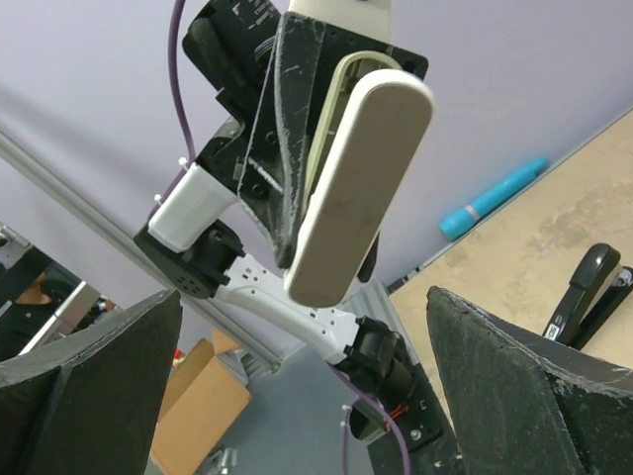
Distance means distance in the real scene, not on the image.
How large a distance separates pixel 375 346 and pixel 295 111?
446mm

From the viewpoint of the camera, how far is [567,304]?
1.737ft

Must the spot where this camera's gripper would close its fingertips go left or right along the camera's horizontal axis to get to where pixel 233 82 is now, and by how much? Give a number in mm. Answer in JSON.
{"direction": "left", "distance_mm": 52}

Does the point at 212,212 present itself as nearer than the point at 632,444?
No

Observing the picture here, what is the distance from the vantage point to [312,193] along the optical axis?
7.47 inches

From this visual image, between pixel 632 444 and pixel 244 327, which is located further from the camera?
pixel 244 327

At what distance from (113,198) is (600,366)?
812 millimetres

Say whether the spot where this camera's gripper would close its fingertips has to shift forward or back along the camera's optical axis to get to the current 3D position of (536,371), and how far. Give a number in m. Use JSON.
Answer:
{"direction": "back", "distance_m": 0.068}

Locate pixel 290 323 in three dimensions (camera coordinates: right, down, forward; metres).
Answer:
(-0.035, 0.112, 0.562)

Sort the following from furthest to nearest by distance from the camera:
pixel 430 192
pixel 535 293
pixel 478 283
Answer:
1. pixel 430 192
2. pixel 478 283
3. pixel 535 293

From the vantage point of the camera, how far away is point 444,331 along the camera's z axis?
13.1 cm

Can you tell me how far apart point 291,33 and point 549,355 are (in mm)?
180

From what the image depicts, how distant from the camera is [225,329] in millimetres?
896

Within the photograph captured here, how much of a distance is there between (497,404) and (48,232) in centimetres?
107.0

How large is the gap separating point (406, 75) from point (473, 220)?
0.752m

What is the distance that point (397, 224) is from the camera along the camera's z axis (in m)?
0.869

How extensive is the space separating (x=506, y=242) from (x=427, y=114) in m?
0.667

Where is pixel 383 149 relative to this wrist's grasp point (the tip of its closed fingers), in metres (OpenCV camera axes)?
(0.029, -0.058, 0.002)

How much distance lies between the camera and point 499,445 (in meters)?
0.094

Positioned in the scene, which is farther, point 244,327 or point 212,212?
point 244,327

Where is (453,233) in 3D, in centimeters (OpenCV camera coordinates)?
(26.8, -0.8, 85.1)

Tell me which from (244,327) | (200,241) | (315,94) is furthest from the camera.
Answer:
(244,327)

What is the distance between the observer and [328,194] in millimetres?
159

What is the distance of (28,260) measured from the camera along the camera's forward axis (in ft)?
3.526

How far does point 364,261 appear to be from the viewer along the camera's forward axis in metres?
0.193

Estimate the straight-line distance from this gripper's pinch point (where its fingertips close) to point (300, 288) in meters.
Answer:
0.038

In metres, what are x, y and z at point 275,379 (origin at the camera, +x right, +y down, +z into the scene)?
(-0.089, 0.306, 0.918)
